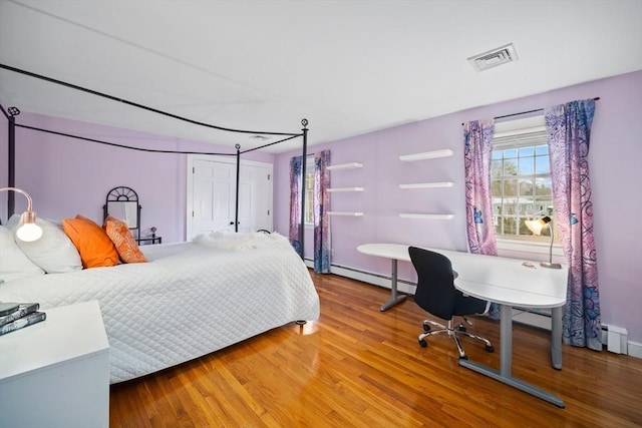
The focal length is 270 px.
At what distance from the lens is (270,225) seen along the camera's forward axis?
236 inches

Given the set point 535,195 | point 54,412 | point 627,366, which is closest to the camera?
point 54,412

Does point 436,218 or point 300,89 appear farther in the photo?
point 436,218

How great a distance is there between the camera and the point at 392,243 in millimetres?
3984

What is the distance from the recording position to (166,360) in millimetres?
1903

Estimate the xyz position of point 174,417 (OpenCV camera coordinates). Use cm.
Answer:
(-86, 119, 157)

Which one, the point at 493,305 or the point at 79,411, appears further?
the point at 493,305

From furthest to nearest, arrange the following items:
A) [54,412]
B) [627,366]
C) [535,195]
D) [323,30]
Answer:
1. [535,195]
2. [627,366]
3. [323,30]
4. [54,412]

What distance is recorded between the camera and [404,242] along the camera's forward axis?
12.6 feet

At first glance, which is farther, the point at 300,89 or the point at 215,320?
the point at 300,89

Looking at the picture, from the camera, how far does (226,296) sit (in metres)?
2.18

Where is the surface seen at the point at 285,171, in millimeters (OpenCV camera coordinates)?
(-756, -894, 5719)

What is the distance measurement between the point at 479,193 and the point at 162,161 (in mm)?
4605

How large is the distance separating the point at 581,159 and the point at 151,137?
5.37 meters

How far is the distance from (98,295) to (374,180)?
11.5 ft

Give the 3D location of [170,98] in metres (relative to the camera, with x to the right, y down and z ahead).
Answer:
(-1.64, -1.25, 2.92)

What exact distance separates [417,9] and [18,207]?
476 centimetres

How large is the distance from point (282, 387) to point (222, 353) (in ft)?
2.34

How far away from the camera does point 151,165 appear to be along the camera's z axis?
4.26m

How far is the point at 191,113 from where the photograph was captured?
3.41 metres

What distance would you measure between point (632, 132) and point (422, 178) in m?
1.86

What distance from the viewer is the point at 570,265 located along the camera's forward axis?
249cm

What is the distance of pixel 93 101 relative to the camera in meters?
2.97
